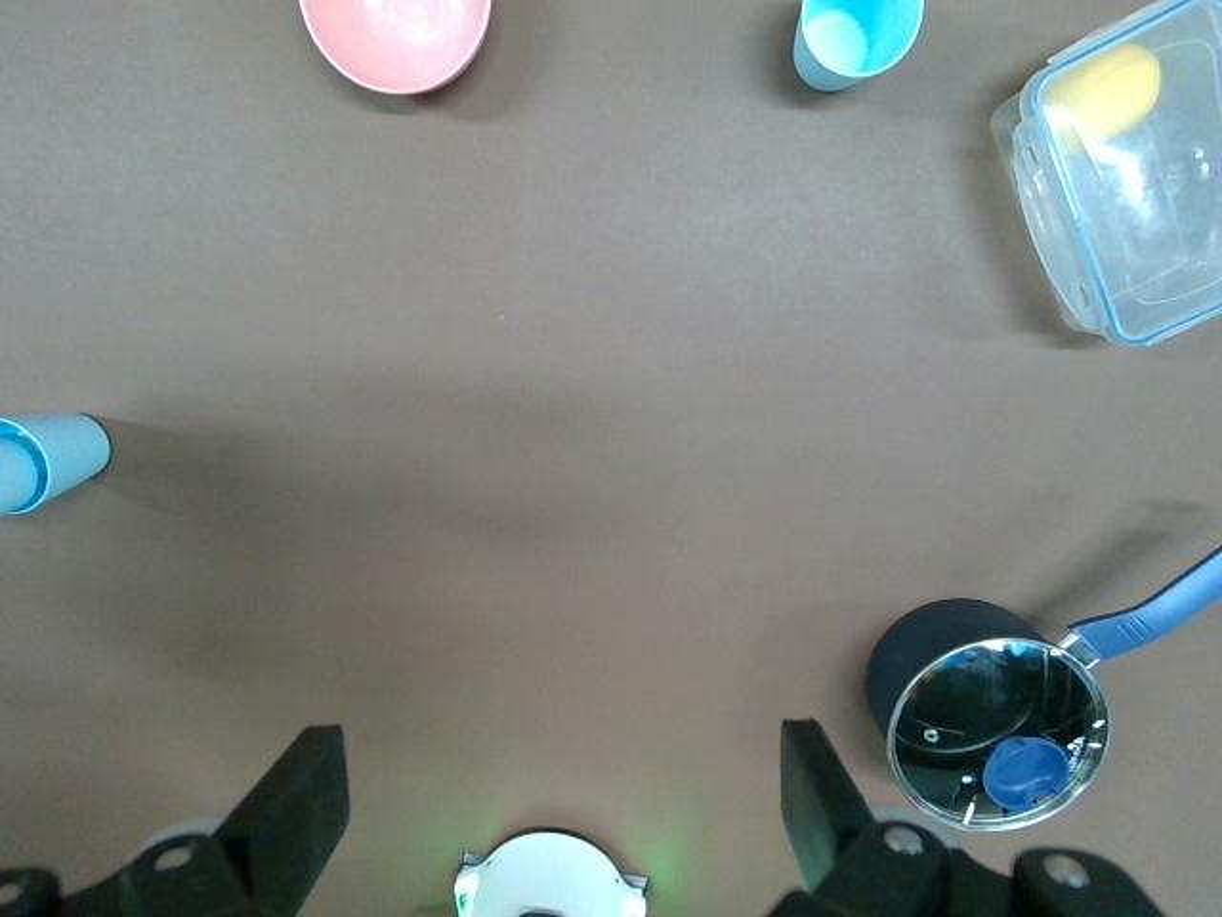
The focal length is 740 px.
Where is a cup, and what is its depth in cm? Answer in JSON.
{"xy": [850, 39], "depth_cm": 53.6}
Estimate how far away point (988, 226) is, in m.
0.566
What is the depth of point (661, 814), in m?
0.707
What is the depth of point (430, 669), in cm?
68.0
